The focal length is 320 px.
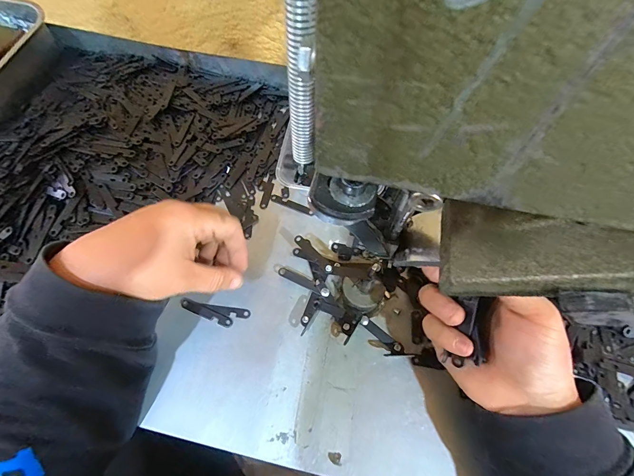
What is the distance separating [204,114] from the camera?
15.30 inches

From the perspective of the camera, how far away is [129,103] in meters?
0.38

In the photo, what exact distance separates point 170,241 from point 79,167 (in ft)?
0.69

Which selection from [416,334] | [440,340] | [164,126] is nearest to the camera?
[440,340]

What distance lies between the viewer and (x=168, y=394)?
0.27 meters

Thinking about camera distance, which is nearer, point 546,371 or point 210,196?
point 546,371

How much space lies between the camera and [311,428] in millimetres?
265

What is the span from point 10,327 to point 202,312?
5.22 inches

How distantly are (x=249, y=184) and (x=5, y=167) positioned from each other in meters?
0.25

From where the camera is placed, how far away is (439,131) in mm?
71

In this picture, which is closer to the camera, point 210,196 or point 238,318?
point 238,318

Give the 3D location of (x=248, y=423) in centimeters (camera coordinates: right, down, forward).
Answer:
(-5.7, 15.2, 26.6)

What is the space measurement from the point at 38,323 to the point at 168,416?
5.03 inches

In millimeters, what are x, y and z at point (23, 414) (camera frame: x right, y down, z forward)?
(-183, 110, 202)

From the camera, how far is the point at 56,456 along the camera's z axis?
215 millimetres

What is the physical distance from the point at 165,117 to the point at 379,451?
0.41 m

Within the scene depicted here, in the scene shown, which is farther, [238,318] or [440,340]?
[238,318]

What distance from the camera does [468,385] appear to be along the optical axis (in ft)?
0.74

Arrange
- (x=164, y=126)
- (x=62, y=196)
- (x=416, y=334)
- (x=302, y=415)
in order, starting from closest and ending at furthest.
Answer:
(x=302, y=415), (x=416, y=334), (x=62, y=196), (x=164, y=126)

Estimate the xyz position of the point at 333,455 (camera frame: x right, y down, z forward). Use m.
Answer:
(0.013, 0.172, 0.256)

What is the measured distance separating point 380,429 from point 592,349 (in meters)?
0.21

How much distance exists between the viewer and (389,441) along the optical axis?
26.1cm

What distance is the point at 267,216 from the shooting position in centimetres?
34.7
